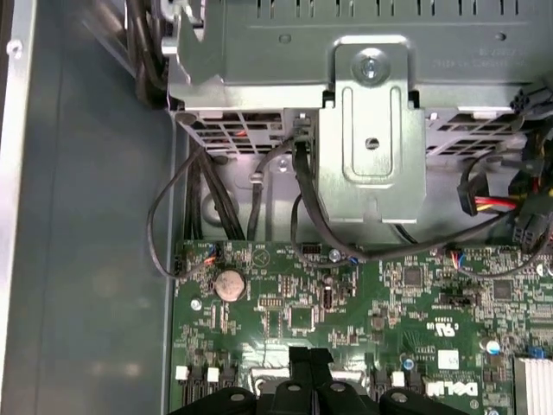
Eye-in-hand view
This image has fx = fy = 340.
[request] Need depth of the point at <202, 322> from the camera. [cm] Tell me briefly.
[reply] Around 23.4 centimetres.
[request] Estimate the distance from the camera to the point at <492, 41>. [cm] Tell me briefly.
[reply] Its depth is about 15.6 centimetres.
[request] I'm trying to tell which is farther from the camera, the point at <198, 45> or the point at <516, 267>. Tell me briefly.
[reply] The point at <516, 267> is deeper.
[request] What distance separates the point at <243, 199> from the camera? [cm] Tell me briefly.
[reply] It's about 25.7 centimetres away.
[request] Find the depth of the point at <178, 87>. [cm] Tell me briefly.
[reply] I'd estimate 16.5 centimetres.
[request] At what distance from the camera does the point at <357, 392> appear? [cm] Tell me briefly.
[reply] Around 10.3 centimetres.
